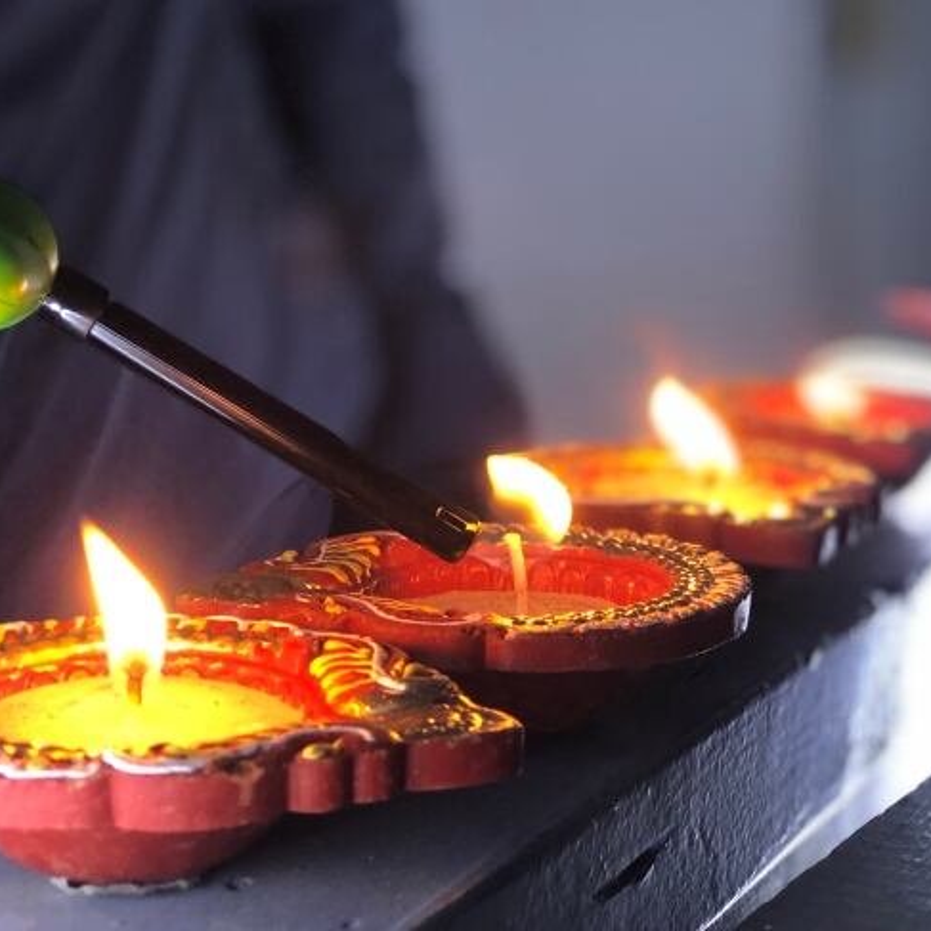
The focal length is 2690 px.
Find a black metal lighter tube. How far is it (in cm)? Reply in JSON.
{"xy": [259, 417], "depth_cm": 41.6}
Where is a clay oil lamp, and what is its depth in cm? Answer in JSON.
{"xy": [151, 733], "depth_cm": 40.3}
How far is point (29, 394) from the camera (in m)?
0.569
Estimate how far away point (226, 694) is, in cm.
42.2
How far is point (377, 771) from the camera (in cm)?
38.3
